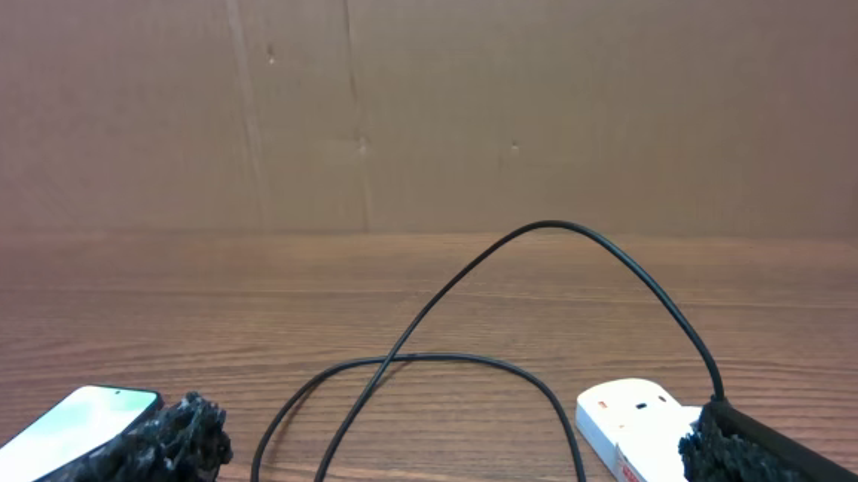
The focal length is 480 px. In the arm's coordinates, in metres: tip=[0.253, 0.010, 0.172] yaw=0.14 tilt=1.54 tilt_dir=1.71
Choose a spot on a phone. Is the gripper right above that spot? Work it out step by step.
Phone: pixel (95, 414)
Where the gripper would land: below the picture
Gap right in the picture ≈ -0.270 m
Gap up in the picture ≈ 0.183 m
Picture right, in the arm's axes = (cos(yaw), sin(yaw)) = (cos(0.14), sin(0.14)) = (0.990, 0.140)
Picture up, in the arm's axes = (-sin(yaw), cos(yaw)) = (-0.140, 0.990)
Move = gap right × picture right + gap up × picture up = -0.270 × (0.990, 0.140) + 0.183 × (-0.140, 0.990) = (-0.293, 0.143) m
Target = tip + move = (0.253, 0.010) + (-0.293, 0.143) = (-0.040, 0.153) m
Distance to move = √((-0.293)² + 0.143²) = 0.326 m
Lined up (within 0.02 m)? 0.326 ≥ 0.02, so no
